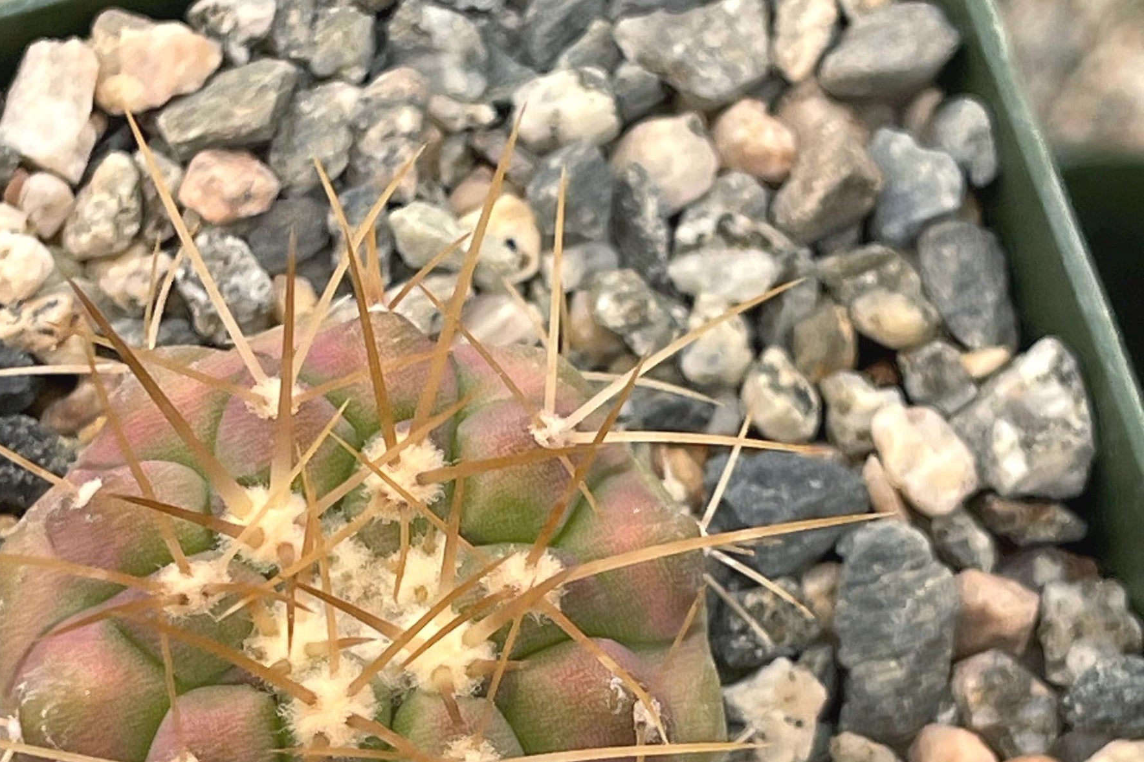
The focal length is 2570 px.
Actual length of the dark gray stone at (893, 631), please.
0.5 inches
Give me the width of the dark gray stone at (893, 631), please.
0.3 inches
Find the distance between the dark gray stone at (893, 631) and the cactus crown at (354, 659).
1.7 inches
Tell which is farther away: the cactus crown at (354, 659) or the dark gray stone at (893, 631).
the dark gray stone
